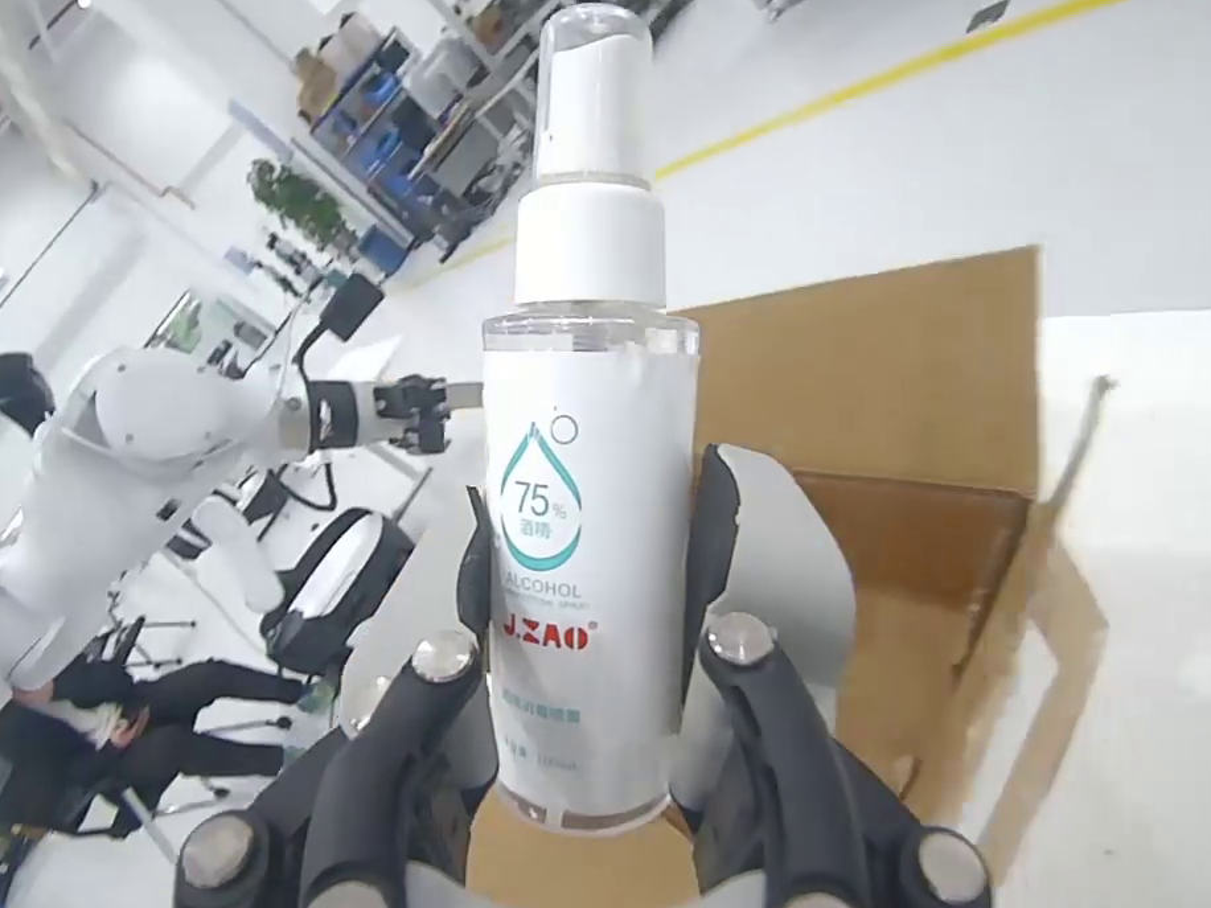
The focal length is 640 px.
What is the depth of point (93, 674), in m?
2.032
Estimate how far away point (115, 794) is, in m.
1.983
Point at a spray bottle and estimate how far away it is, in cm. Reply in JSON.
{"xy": [591, 369], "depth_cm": 10.2}
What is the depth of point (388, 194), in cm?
563.3
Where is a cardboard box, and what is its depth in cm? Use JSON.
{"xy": [891, 389], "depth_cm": 34.5}
